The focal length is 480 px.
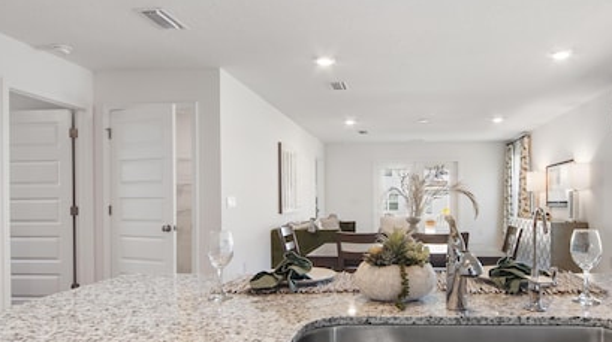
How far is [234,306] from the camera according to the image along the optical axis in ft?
4.56

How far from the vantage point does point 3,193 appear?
343cm

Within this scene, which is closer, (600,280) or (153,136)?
(600,280)

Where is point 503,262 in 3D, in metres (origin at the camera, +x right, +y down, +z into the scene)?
(0.68, 0.31, 1.58)

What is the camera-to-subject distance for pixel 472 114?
6.13 meters

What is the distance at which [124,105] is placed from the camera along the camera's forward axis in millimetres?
4375

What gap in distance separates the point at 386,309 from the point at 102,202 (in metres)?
3.63

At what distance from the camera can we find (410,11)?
2.69 meters

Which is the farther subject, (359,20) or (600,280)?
(359,20)

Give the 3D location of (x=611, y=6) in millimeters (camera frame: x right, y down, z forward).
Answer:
(1686, -912, 2491)

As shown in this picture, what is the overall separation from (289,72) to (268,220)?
2.15 meters

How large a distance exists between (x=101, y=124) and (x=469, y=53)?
3133mm

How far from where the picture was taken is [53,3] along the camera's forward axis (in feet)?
9.39

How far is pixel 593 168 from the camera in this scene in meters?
4.97

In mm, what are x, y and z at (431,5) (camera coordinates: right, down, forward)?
(694, -911, 2593)

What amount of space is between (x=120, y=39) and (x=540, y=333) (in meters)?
3.22

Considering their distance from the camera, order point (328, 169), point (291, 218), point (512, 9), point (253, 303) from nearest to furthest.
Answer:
1. point (253, 303)
2. point (512, 9)
3. point (291, 218)
4. point (328, 169)

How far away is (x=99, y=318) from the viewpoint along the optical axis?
129cm

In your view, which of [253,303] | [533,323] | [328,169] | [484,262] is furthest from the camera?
[328,169]

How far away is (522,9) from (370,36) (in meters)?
0.97

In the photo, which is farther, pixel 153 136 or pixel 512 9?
pixel 153 136

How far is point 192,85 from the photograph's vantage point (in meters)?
4.26

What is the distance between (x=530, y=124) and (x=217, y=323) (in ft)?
22.0
